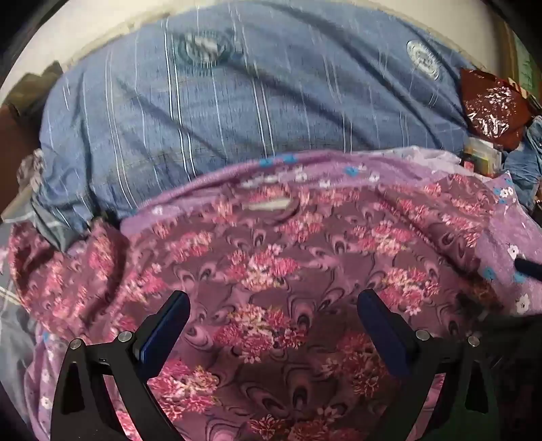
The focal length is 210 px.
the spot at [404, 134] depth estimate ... 32.3 cm
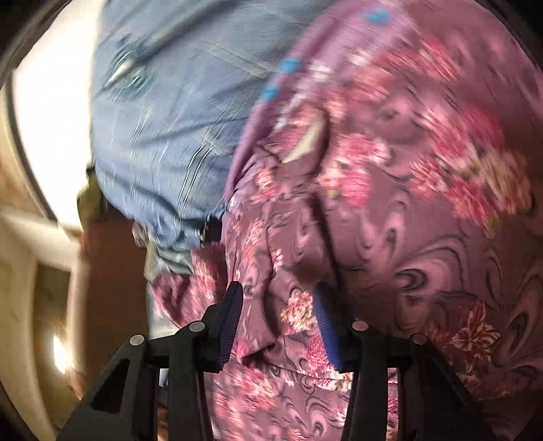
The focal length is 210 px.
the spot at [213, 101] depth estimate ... 24.0 cm
